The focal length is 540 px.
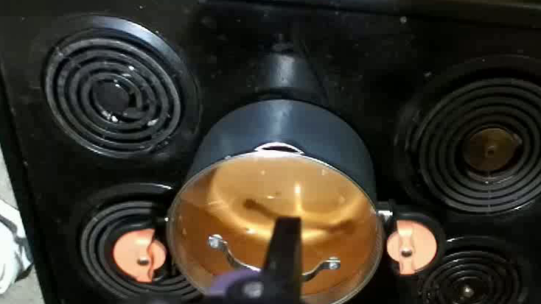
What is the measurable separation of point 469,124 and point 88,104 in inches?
17.52

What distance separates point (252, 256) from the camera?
70.5 centimetres

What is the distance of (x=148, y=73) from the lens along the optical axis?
632mm

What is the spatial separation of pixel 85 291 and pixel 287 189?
367 mm

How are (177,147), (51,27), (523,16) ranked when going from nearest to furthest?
1. (523,16)
2. (51,27)
3. (177,147)

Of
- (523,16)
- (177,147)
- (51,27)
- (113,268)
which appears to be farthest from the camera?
(113,268)

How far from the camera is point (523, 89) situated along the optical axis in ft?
1.933

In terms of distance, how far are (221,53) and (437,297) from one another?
473mm

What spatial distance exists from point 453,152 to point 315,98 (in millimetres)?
182

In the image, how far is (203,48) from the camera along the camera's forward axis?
24.17 inches

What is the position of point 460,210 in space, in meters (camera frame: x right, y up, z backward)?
(0.253, -0.078, -0.692)

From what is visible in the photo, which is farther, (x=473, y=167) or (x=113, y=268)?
(x=113, y=268)

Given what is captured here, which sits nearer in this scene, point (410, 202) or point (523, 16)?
point (523, 16)

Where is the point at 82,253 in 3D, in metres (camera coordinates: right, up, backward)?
(-0.253, -0.140, -0.777)

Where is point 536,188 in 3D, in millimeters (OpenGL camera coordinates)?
(342, -47, -657)

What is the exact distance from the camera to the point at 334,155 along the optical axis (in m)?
0.540

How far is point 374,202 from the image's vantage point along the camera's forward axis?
1.793 ft

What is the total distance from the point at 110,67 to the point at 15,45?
0.101 metres

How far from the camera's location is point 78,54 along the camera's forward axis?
2.062 ft

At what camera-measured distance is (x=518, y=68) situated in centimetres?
57.8

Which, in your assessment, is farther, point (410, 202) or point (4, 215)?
point (4, 215)

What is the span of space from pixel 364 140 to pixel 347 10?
16.1 cm

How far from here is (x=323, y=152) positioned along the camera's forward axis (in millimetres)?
533
